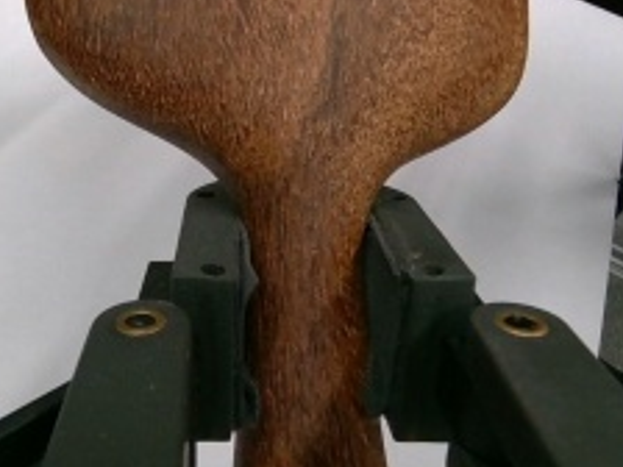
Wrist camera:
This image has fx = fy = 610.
Looking through the camera, the spot at (360,232) is about 98 mm away.
Comparing how far the spot at (193,293) and the spot at (593,51) are from the camera, the farther is the spot at (593,51).
Of the spot at (171,334) and the spot at (579,215), the shallower in depth is the spot at (171,334).
In this image, the depth of the spot at (301,421) is roughly 87 mm.
From the lens, the spot at (235,309) is about 80 mm away.
